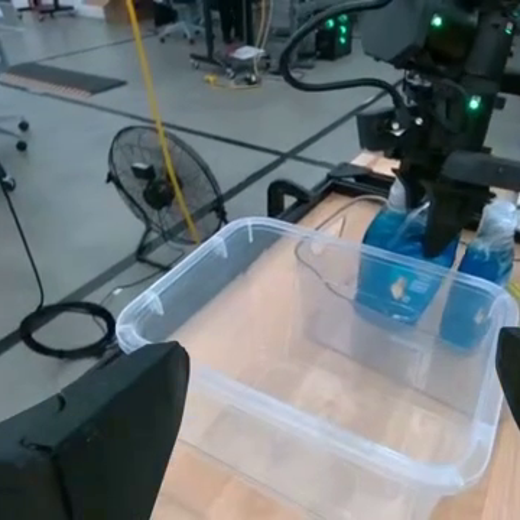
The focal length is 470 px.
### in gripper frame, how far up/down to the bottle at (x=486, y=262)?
Down: 9.3 centimetres.

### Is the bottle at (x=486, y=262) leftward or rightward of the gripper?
Right.

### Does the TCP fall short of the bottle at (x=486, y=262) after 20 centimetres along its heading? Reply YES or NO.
YES.

